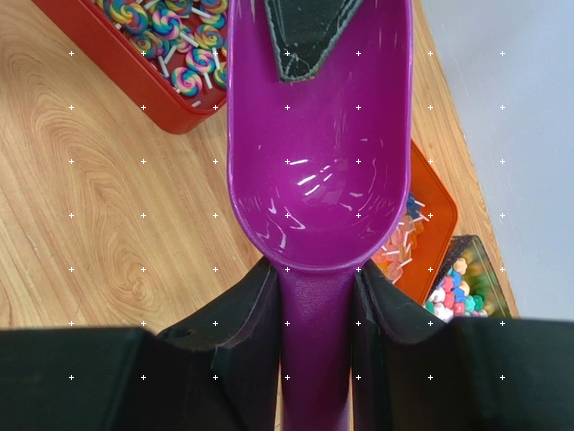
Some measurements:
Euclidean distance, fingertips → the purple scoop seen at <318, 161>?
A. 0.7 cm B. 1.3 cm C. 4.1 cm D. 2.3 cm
C.
